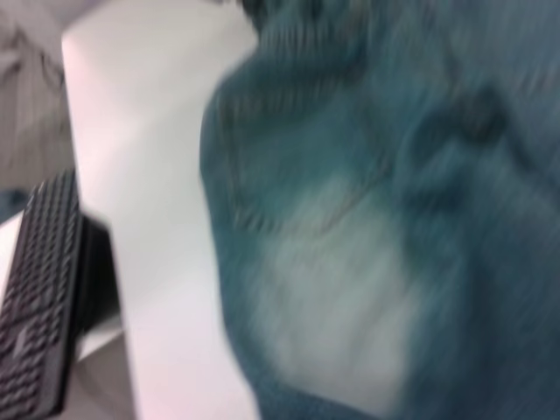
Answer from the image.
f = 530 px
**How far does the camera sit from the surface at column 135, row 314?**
It's roughly 14.4 in from the lens.

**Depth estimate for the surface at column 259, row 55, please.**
The camera is 17.4 in from the surface at column 259, row 55.

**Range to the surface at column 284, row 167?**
The camera is 14.9 in from the surface at column 284, row 167.

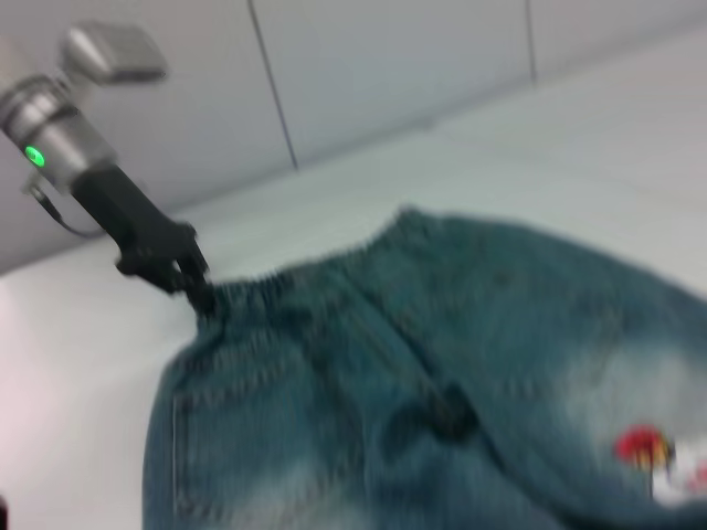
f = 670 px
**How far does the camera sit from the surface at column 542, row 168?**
It's roughly 27.7 in from the lens.

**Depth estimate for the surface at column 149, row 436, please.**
The camera is 17.0 in from the surface at column 149, row 436.

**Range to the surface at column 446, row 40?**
The camera is 35.3 in from the surface at column 446, row 40.

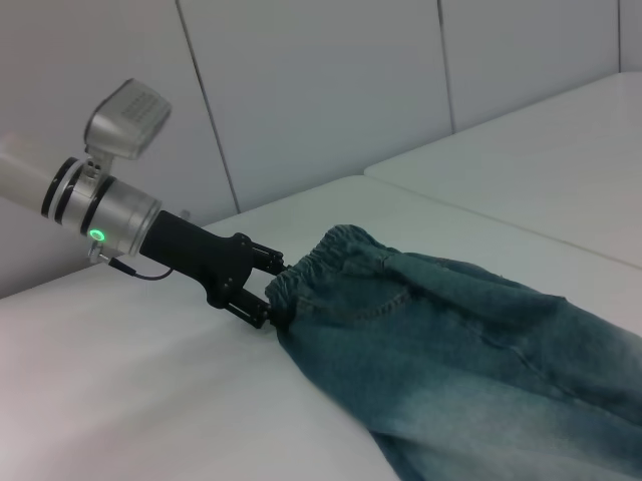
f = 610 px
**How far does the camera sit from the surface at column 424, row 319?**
It's roughly 19.0 in from the lens.

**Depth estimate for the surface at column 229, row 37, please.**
The camera is 30.6 in from the surface at column 229, row 37.

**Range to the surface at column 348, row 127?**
The camera is 35.1 in from the surface at column 348, row 127.

